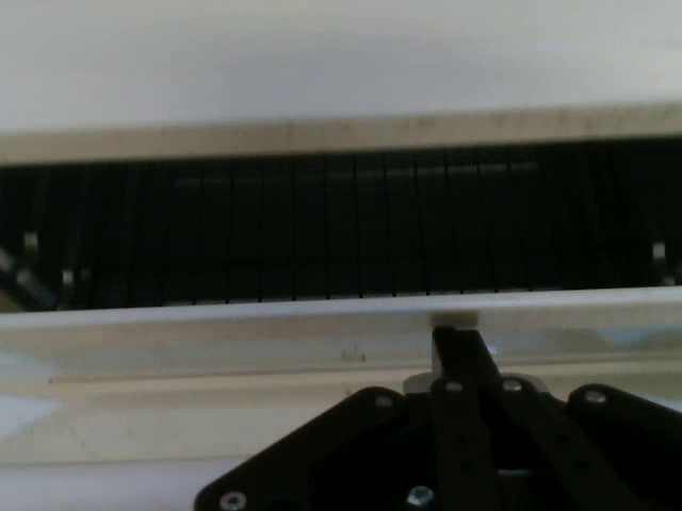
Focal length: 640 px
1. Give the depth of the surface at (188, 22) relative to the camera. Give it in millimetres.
about 210 millimeters
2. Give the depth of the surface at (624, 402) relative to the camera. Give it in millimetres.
about 130 millimeters
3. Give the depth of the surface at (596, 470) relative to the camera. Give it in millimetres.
about 101 millimeters
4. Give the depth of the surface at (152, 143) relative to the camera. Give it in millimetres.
about 201 millimeters
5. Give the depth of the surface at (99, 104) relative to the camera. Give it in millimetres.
about 200 millimeters
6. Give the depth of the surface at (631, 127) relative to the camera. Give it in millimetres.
about 201 millimeters
